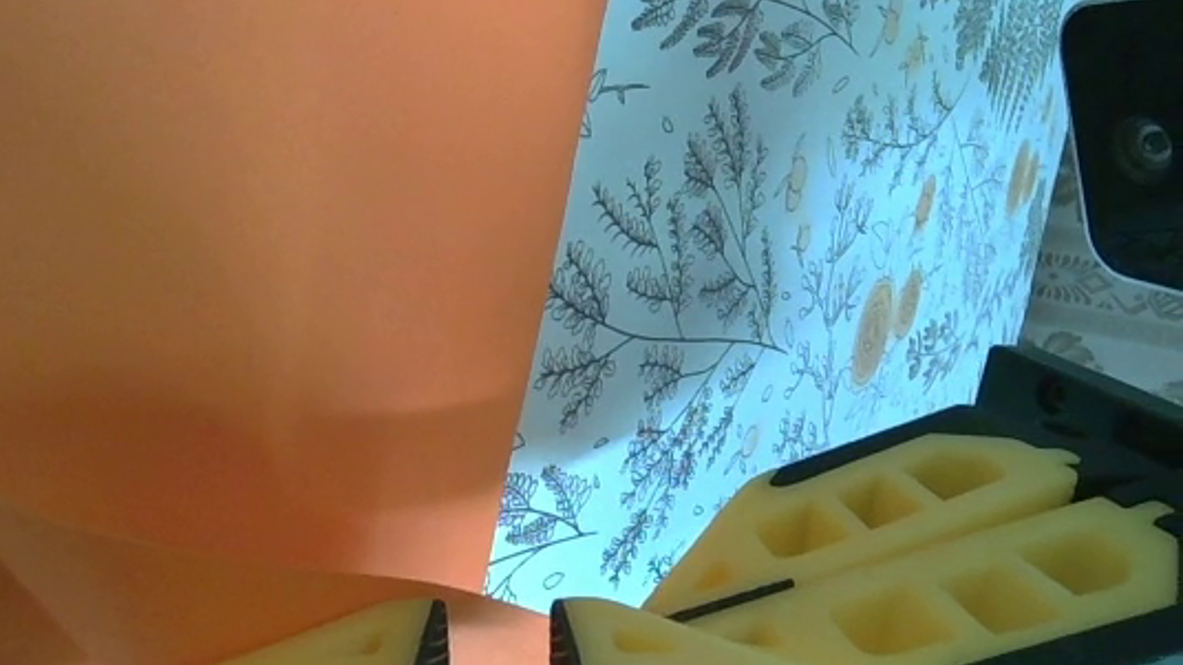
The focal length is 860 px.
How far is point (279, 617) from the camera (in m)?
0.105
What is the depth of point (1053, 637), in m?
0.088
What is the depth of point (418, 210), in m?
0.113
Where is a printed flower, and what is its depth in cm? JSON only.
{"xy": [877, 319], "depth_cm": 29.5}
